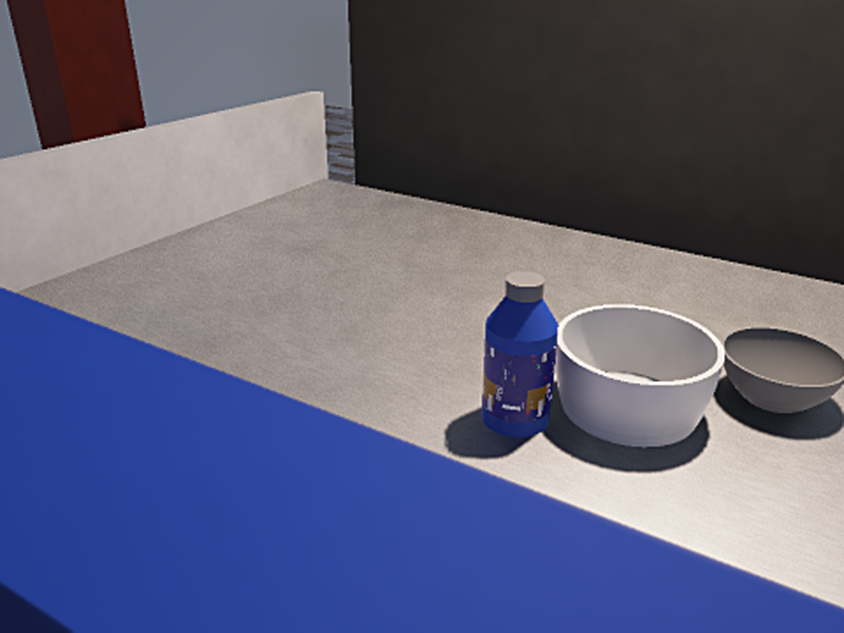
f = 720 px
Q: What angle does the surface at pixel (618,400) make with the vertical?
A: Around 5 degrees.
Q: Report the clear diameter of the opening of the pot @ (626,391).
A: Around 12.9 cm.
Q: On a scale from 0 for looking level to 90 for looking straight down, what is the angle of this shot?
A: Around 27 degrees.
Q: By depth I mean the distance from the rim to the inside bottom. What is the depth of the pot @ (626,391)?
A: Around 6.4 cm.
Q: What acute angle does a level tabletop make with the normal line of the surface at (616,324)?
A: Around 4 degrees.
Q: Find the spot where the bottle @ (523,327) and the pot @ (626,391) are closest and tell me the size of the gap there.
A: Around 0.5 cm.
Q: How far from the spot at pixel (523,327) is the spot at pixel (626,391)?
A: Around 9.3 cm.
